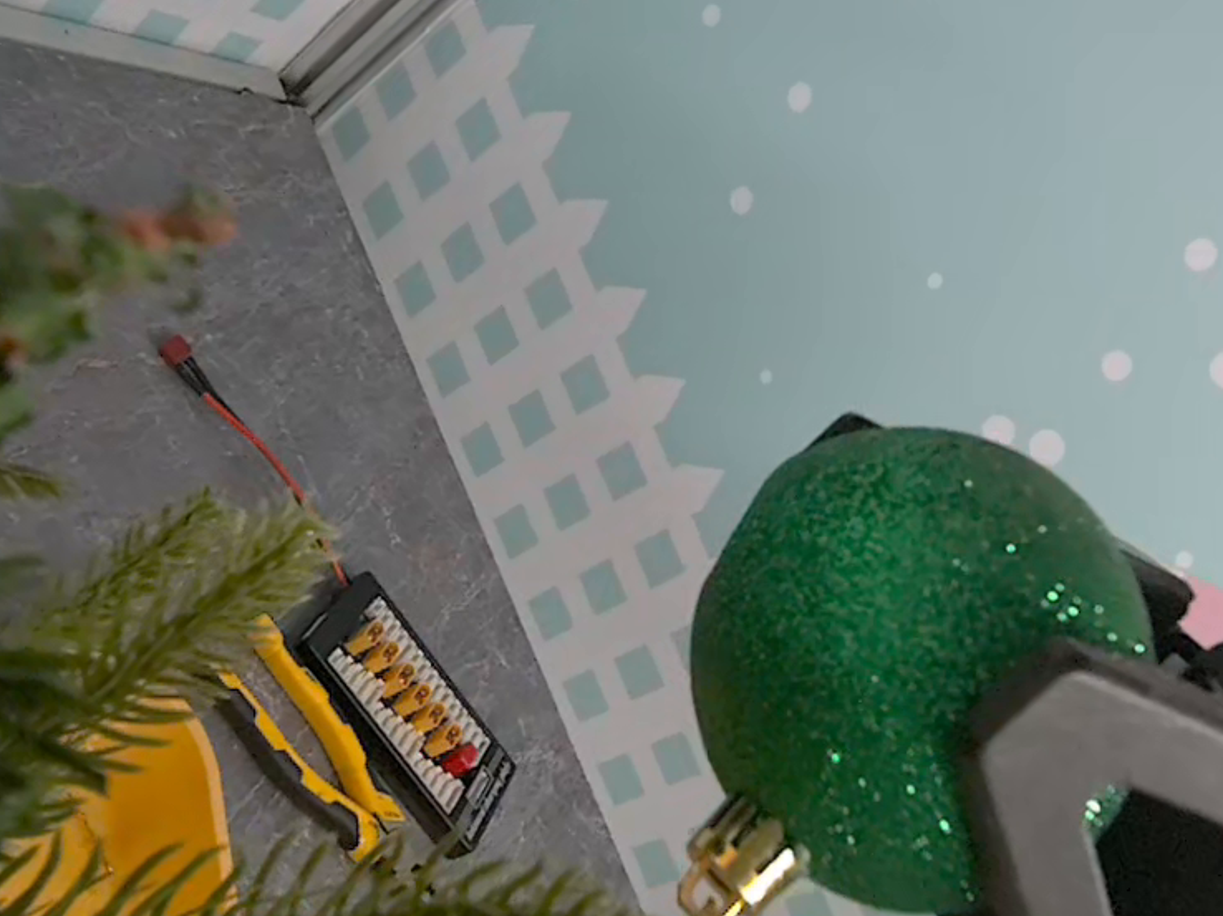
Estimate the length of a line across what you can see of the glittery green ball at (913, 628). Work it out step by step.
Physical size ≈ 5.0 cm
Opposite edges: (782, 818), (1029, 461)
Apparent size = √((1029 − 782)² + (818 − 461)²) = 434 px
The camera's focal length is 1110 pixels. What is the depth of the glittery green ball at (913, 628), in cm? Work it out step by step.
Depth = focal length × physical size / apparent size = 1110 × 5.0 / 434 = 12.8 cm
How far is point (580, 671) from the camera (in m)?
0.779
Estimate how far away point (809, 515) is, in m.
0.133
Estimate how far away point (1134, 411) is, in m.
0.586
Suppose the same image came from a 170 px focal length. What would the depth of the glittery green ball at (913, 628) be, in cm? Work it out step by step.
Depth = focal length × physical size / apparent size = 170 × 5.0 / 434 = 2.0 cm
